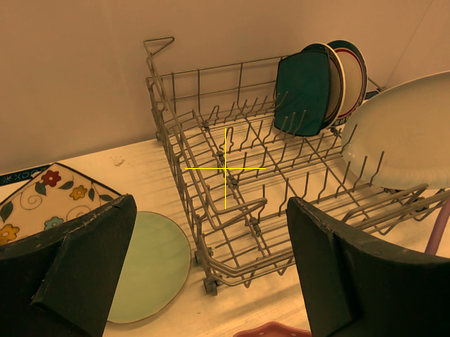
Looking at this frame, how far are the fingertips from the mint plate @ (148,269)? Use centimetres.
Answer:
38.7 centimeters
